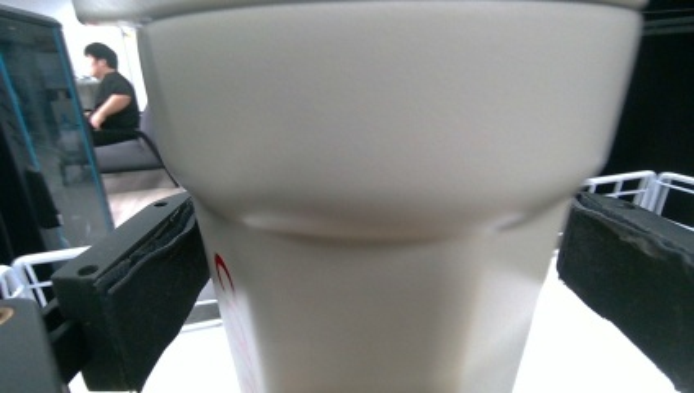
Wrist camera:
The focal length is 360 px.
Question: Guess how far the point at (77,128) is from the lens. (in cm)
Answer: 141 centimeters

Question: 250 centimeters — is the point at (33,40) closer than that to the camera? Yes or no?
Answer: Yes

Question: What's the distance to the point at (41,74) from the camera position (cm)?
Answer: 118 centimeters

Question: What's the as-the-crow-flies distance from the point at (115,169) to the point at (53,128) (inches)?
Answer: 75 inches

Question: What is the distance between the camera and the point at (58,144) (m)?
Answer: 1.24 meters

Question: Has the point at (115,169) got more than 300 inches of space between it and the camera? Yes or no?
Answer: No

